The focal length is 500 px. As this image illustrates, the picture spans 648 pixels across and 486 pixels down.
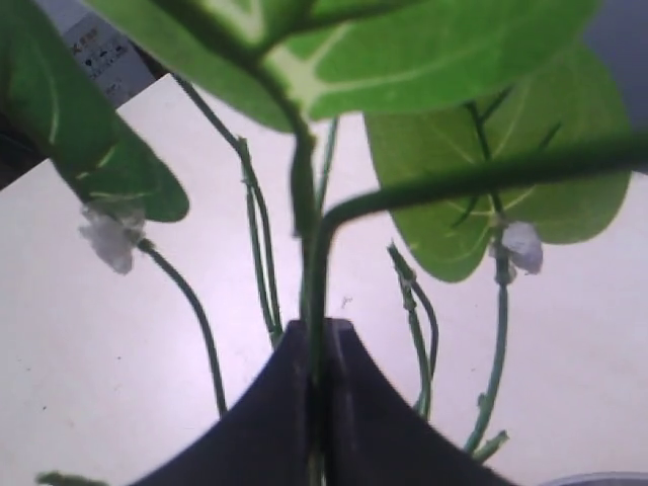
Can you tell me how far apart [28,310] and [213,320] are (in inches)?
8.03

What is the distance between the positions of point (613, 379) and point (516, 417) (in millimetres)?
66

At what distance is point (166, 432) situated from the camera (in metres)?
0.370

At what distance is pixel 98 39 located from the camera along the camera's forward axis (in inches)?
54.71

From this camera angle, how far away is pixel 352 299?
0.405 meters

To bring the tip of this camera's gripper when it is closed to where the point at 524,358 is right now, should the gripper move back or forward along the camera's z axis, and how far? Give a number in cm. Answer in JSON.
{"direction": "forward", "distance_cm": 22.0}

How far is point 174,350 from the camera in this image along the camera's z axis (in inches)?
16.41

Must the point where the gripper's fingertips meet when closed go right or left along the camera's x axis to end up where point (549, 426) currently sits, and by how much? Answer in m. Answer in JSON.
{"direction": "right", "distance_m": 0.140}

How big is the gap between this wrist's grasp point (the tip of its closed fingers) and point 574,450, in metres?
0.255

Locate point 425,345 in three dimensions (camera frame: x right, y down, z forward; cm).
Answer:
(7.5, 9.0, 36.4)

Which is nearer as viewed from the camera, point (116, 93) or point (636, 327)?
point (636, 327)

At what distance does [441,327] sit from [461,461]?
31.7 cm

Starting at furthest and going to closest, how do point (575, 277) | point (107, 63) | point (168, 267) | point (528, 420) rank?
point (107, 63) > point (168, 267) > point (575, 277) > point (528, 420)

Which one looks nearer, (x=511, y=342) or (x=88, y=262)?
(x=511, y=342)

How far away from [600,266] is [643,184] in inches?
3.56

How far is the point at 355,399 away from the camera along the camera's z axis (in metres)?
0.082

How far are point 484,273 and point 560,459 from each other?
0.447ft

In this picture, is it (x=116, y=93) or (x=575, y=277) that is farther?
(x=116, y=93)

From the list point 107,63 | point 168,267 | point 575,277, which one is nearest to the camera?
point 575,277

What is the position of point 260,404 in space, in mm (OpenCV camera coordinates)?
(-10, 29, 79)

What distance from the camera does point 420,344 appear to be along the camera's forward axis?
36.5cm

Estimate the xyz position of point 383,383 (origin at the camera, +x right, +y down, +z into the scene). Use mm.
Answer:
(11, 28, 87)

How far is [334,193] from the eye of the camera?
0.489 m

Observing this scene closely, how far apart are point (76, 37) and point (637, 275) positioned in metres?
1.413

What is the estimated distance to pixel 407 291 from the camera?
1.301 feet

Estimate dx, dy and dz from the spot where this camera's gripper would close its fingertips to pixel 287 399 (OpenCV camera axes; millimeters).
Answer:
(-5, -3, -39)

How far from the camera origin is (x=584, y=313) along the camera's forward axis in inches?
13.79
